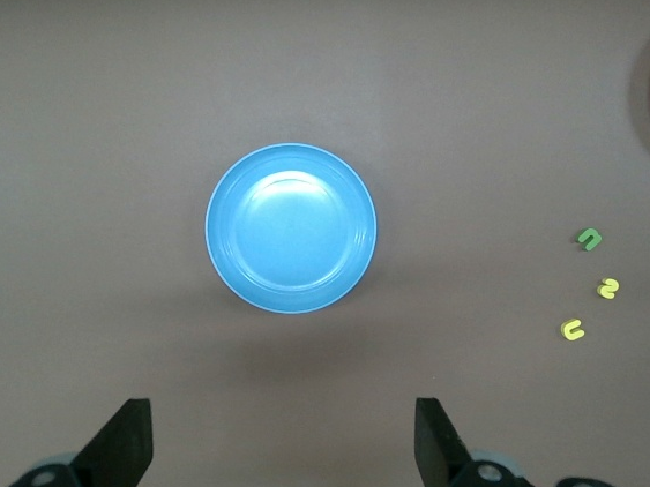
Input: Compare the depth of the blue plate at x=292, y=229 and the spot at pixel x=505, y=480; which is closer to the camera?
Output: the spot at pixel x=505, y=480
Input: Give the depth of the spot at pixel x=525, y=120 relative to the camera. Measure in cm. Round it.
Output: 54 centimetres
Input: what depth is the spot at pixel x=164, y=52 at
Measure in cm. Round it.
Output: 51 centimetres
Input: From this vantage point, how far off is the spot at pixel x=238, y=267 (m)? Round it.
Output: 0.53 metres
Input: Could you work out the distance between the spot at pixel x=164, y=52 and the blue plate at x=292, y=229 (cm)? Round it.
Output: 25 centimetres
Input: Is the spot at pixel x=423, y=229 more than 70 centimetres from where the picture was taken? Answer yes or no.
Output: no
